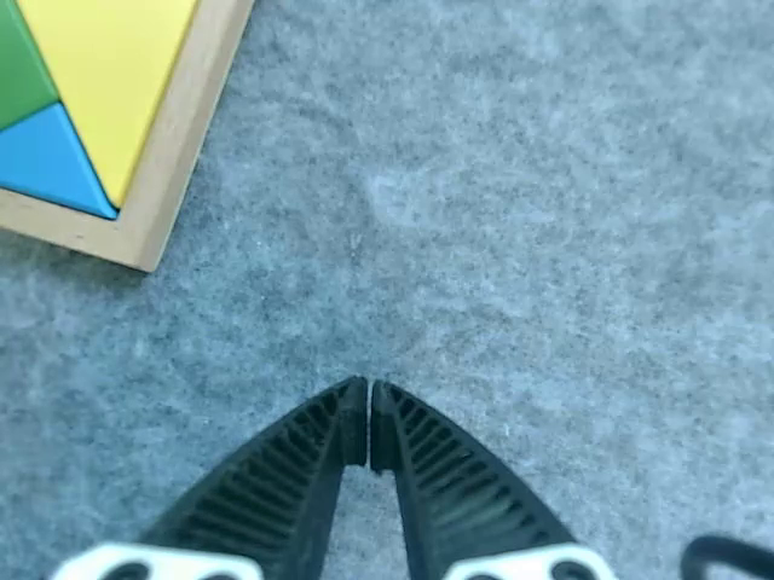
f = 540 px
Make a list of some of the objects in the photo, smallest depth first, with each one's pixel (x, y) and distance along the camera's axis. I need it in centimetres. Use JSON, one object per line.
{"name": "blue triangle block", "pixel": [42, 156], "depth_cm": 13.3}
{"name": "green puzzle block", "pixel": [27, 87], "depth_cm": 13.5}
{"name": "wooden puzzle tray", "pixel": [107, 109], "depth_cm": 13.5}
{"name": "yellow puzzle block", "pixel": [110, 63], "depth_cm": 13.7}

